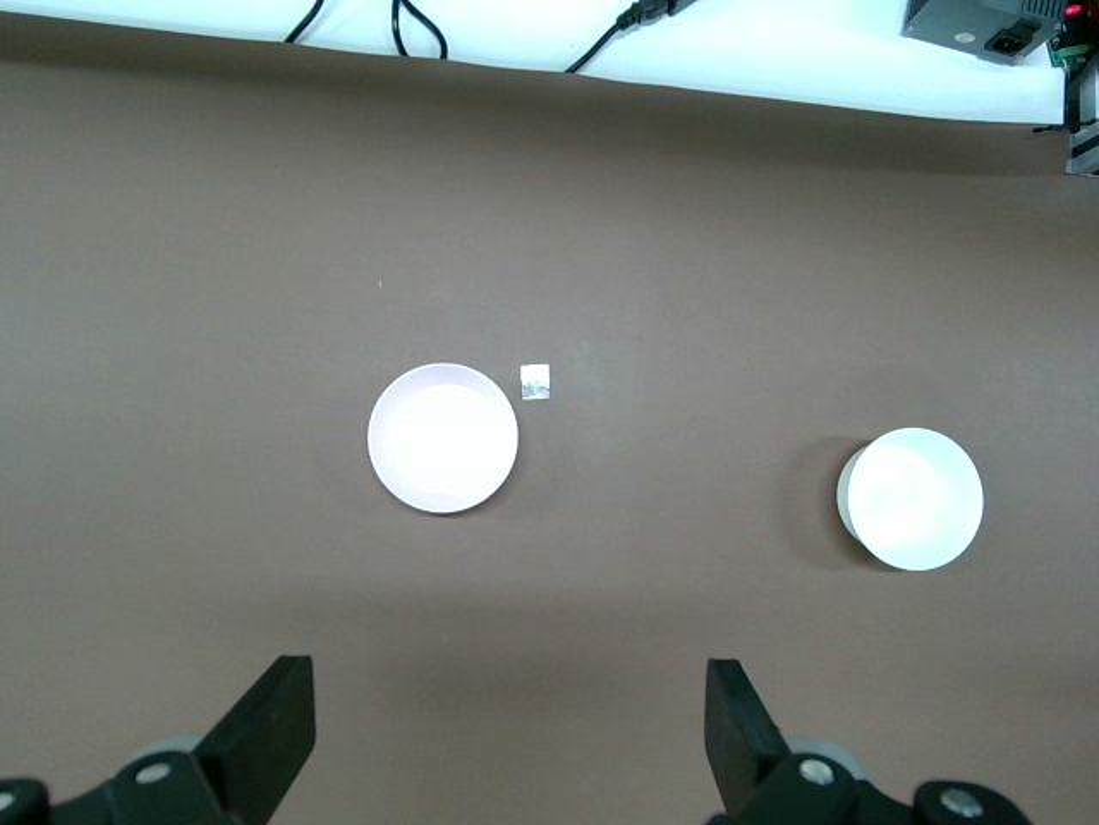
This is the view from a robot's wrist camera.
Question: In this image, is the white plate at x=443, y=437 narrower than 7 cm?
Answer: No.

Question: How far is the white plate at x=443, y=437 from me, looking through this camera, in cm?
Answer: Approximately 57.2 cm.

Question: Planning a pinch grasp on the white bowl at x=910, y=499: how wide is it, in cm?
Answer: Approximately 12.5 cm.

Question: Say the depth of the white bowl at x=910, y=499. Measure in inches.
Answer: Approximately 23.1 in.

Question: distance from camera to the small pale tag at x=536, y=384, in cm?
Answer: Approximately 58.0 cm.

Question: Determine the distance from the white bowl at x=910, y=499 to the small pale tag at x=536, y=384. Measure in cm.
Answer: Approximately 34.7 cm.

